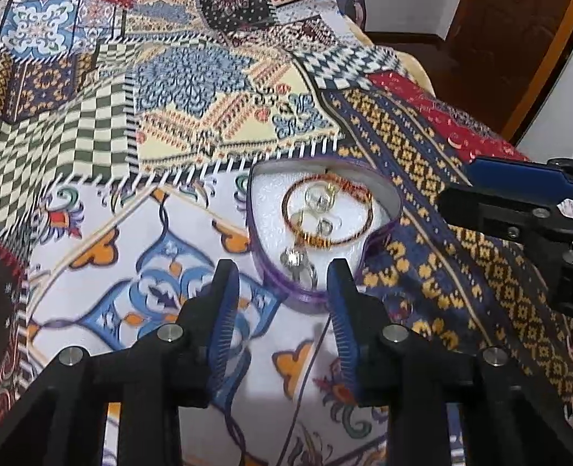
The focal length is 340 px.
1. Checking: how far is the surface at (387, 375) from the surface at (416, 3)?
214.4 cm
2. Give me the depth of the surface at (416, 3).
154.2 cm
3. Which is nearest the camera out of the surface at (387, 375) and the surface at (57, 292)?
the surface at (387, 375)
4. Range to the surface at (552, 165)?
12.2 cm
